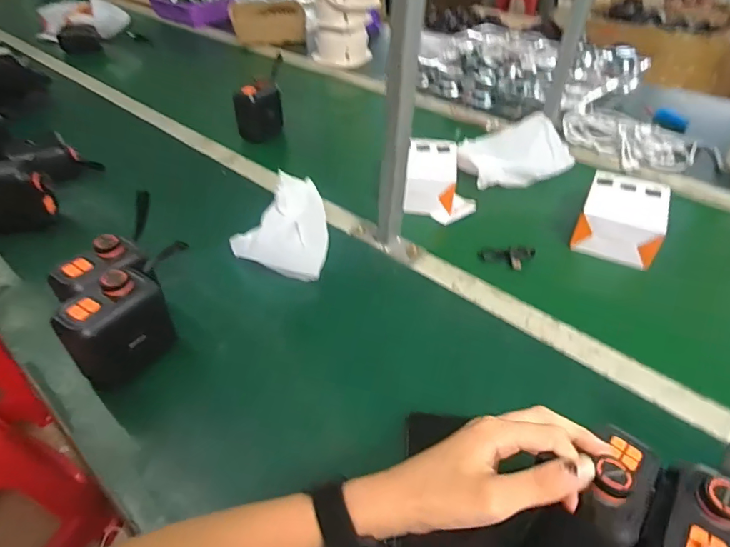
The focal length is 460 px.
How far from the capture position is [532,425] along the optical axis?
0.935 feet

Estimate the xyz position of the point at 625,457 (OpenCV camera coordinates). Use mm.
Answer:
(177, 125, 311)

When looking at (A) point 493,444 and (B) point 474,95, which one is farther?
(B) point 474,95

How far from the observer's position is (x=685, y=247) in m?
0.727

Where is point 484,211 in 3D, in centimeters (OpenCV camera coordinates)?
(21.3, -11.1, 81.8)

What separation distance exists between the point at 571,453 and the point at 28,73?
1240 mm

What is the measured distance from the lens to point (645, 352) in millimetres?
706

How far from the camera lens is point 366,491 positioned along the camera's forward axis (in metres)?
0.280

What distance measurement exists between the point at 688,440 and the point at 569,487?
24.9 centimetres

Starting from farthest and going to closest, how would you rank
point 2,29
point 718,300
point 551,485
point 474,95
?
1. point 2,29
2. point 474,95
3. point 718,300
4. point 551,485

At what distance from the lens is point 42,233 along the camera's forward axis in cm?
67.0

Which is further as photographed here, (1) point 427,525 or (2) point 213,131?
(2) point 213,131

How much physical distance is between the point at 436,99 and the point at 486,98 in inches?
4.37

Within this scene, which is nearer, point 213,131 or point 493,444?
point 493,444

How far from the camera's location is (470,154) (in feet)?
2.412

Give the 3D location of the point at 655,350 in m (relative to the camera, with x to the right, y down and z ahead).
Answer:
(0.441, 0.118, 0.697)

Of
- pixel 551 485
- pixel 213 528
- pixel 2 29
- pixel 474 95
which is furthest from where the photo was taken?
pixel 2 29

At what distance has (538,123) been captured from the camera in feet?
2.511

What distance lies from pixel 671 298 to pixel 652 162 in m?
0.268

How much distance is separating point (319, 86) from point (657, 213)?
0.917m

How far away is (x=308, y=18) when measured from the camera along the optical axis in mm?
1344

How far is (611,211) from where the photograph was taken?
604mm

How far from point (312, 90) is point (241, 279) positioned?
84.6cm
